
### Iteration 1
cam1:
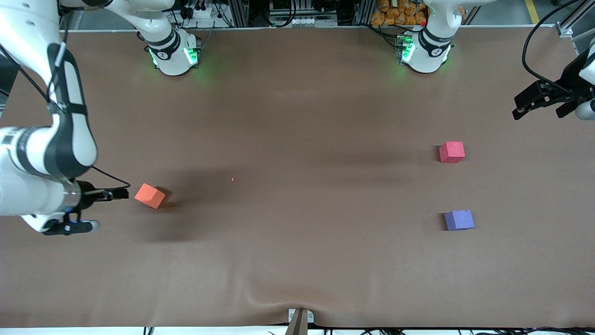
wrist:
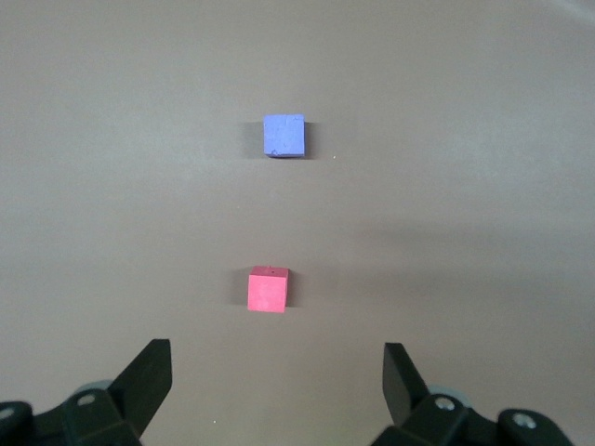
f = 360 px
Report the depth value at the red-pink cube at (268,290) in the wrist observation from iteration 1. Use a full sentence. Relative to the camera, the red-pink cube at (268,290) in the wrist observation from iteration 1 sits at a depth of 0.576 metres.
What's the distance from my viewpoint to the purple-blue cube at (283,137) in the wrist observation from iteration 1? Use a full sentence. The purple-blue cube at (283,137) in the wrist observation from iteration 1 appears at a camera distance of 0.544 metres.

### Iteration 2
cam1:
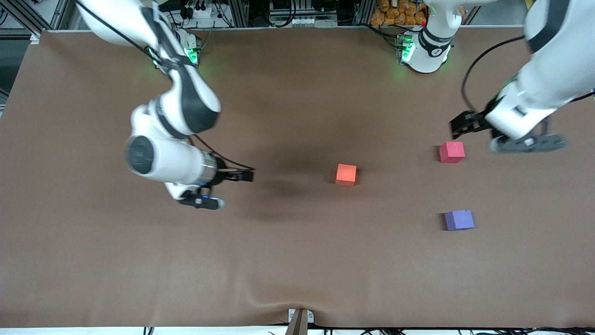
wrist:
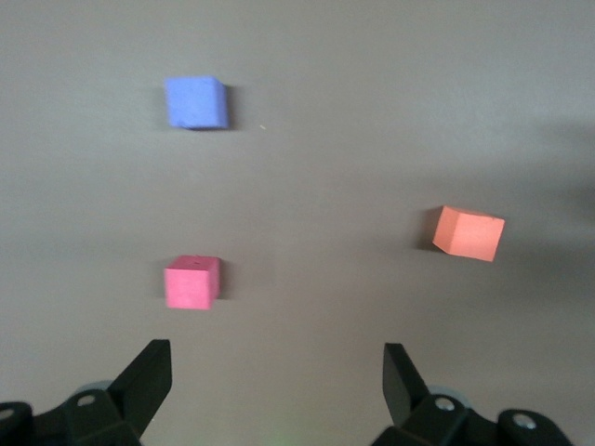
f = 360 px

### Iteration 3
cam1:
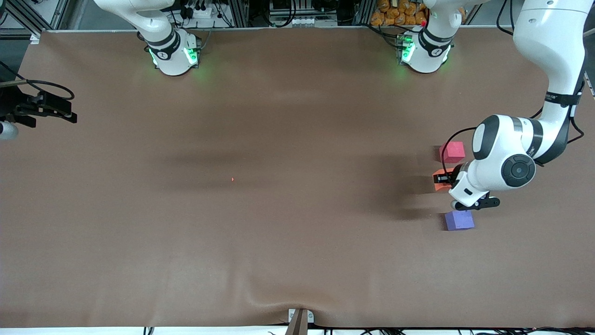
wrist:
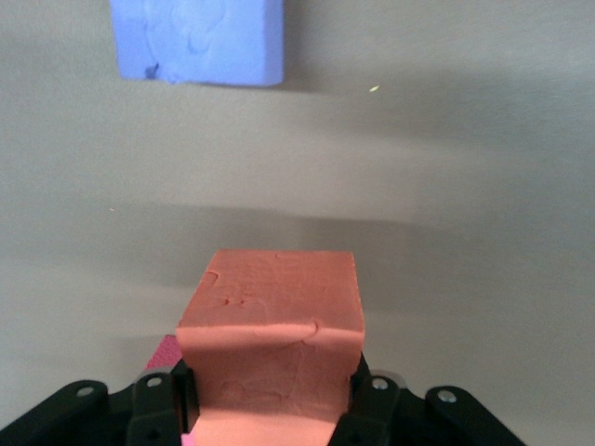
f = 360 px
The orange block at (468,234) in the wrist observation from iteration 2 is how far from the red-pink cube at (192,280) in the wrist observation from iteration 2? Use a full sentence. The segment joining the red-pink cube at (192,280) in the wrist observation from iteration 2 and the orange block at (468,234) in the wrist observation from iteration 2 has a length of 0.380 metres.
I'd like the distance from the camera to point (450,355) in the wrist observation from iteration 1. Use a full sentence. As far as I can tell, point (450,355) in the wrist observation from iteration 1 is 0.647 metres from the camera.
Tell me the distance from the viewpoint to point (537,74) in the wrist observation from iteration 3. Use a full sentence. Point (537,74) in the wrist observation from iteration 3 appears at a camera distance of 0.186 metres.
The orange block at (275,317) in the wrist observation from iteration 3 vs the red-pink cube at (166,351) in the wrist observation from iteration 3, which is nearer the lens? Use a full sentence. Between the orange block at (275,317) in the wrist observation from iteration 3 and the red-pink cube at (166,351) in the wrist observation from iteration 3, the lens is nearest to the orange block.
